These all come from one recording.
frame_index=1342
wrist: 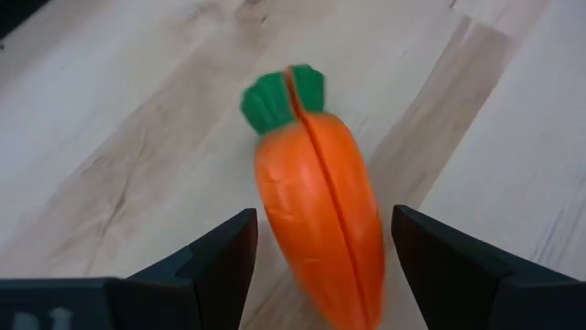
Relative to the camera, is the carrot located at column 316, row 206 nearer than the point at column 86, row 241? Yes
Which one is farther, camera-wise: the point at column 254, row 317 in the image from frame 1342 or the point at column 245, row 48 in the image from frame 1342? The point at column 245, row 48 in the image from frame 1342
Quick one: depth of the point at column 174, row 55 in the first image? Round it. 6 inches
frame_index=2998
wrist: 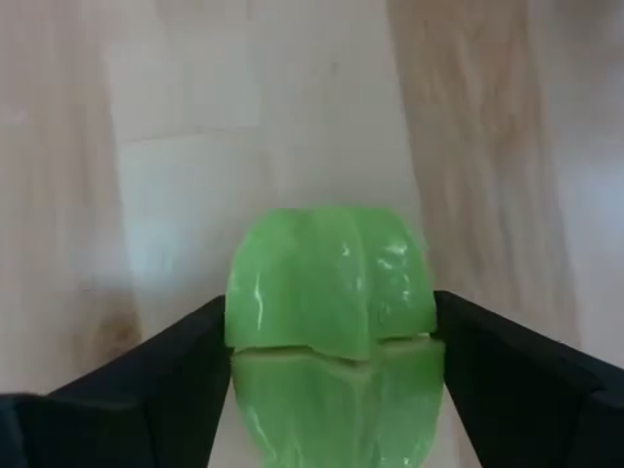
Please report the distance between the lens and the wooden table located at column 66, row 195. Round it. 5 inches
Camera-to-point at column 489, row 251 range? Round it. 5 inches
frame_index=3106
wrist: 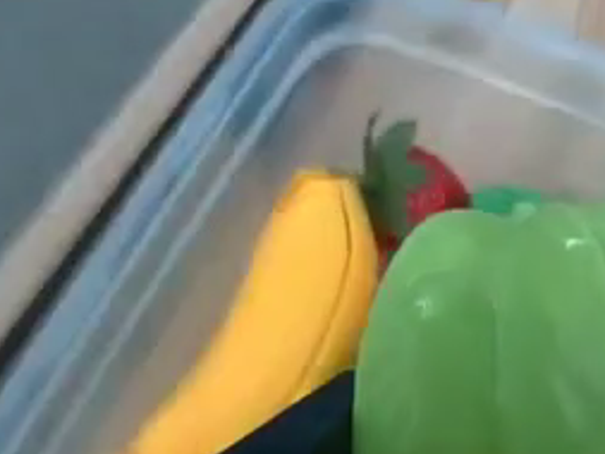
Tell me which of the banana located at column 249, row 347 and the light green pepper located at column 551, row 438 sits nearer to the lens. The light green pepper
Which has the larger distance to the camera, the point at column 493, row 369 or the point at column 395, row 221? The point at column 395, row 221
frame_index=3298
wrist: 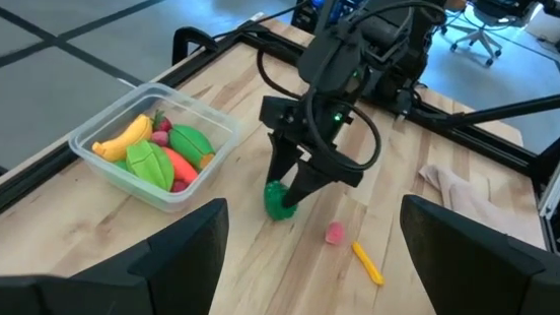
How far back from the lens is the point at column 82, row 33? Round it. 81 inches
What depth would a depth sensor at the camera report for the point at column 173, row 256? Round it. 3 inches
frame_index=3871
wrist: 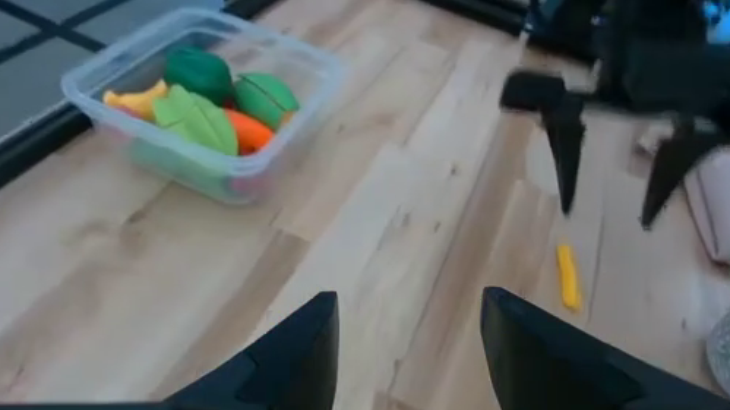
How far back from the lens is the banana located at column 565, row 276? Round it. 15 inches
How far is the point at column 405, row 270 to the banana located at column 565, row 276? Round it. 5 inches
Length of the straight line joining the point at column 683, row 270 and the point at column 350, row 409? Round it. 13 inches
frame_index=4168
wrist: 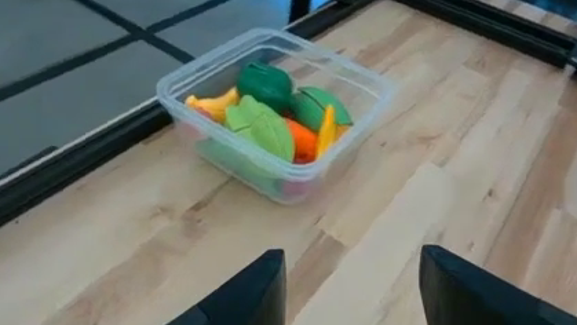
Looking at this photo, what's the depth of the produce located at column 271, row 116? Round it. 15 inches
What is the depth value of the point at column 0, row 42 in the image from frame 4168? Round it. 81 inches
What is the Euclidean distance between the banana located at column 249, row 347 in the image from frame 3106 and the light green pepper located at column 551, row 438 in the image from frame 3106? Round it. 5 inches
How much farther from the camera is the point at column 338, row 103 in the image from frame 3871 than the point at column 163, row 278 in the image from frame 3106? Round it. 13 inches
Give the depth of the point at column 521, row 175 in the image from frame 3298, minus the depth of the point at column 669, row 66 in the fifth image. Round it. 17 inches
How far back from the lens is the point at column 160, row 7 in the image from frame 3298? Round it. 100 inches
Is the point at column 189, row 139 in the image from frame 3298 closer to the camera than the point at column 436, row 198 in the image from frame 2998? No
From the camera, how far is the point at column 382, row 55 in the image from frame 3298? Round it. 16 inches
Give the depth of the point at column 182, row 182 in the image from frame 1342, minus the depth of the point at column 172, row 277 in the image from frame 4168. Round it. -8 inches
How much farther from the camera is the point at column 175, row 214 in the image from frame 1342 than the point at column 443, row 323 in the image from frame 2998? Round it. 1 inch
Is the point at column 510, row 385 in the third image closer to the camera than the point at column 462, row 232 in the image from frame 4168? Yes
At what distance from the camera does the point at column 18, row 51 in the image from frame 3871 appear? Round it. 71 inches
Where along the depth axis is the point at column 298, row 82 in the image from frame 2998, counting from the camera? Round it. 5 inches
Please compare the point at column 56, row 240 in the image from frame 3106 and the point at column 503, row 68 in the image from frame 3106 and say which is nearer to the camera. The point at column 503, row 68 in the image from frame 3106
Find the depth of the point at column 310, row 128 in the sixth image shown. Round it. 17 inches
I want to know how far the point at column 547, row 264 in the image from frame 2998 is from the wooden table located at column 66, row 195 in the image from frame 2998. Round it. 6 inches
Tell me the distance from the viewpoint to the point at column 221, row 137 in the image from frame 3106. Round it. 8 inches
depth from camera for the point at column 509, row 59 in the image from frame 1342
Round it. 6 inches
